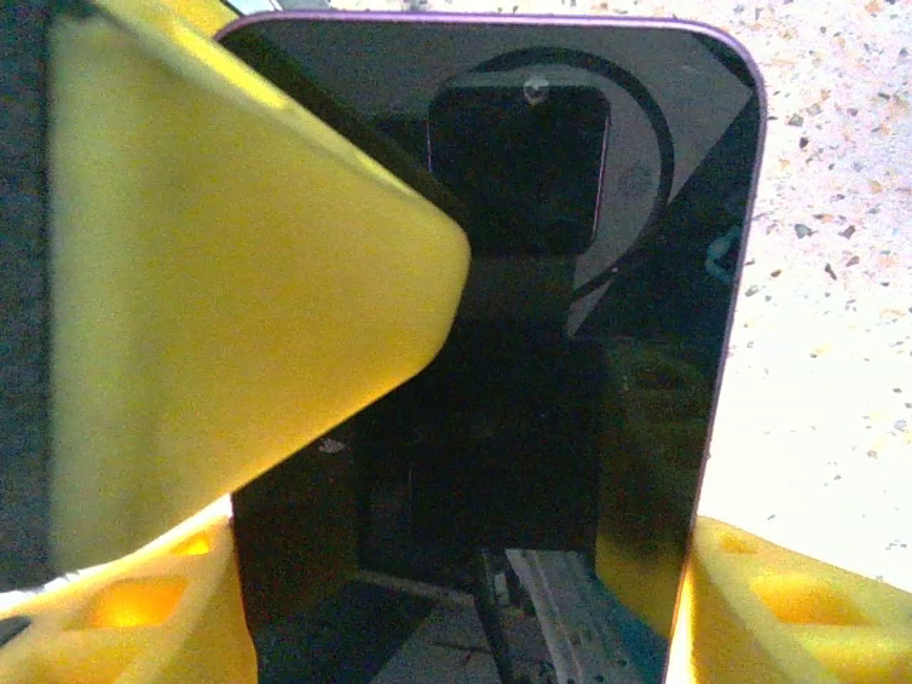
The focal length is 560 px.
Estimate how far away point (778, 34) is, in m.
0.13
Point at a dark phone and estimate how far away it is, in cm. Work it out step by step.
Pixel: (520, 153)
Opposite edges: (431, 168), (600, 171)
Apparent size = √((600 − 431)² + (171 − 168)²) = 169 px
Real size ≈ 2.1 cm
Distance from the camera = focal length × real size / apparent size = 560 × 2.1 / 169 = 7.0 cm
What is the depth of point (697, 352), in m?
0.08
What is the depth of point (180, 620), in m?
0.07
